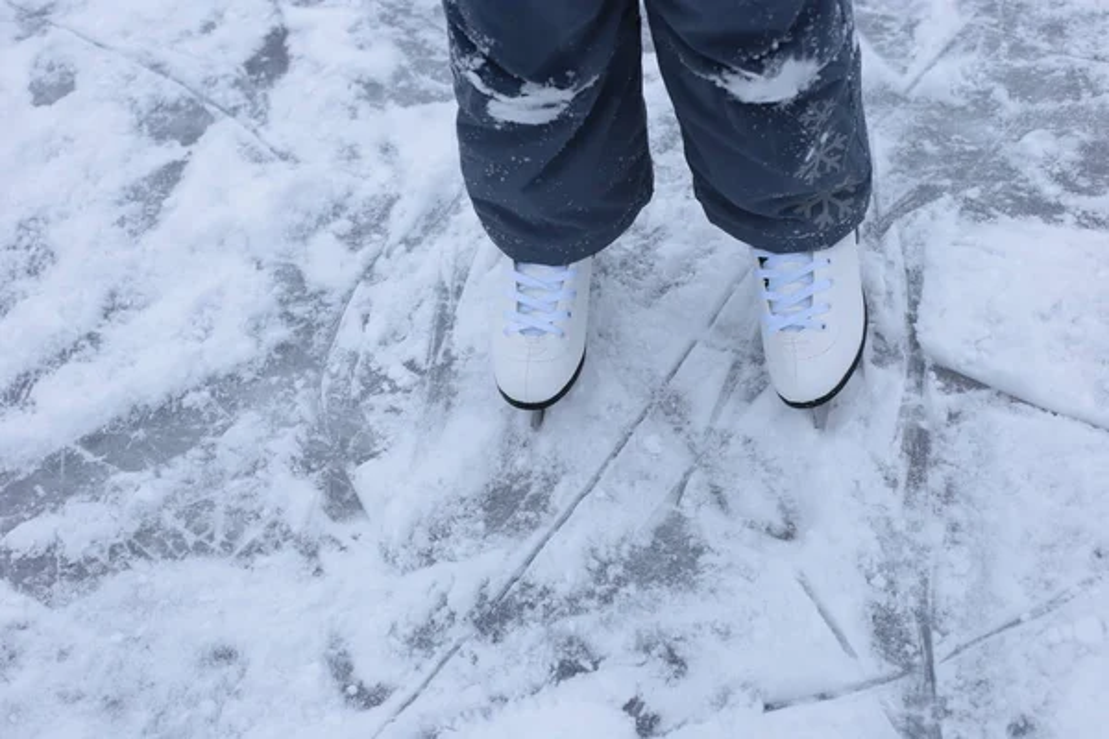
The z-distance from the camera to the ice skate at <812, 322> is forty-six inches.
Out of point <679, 555> and point <121, 302>, the one further from the camera is point <121, 302>.
The distance from the camera to point <379, 224> is fifty-five inches.
Point <1006, 601> sits forty-three inches from the camera.
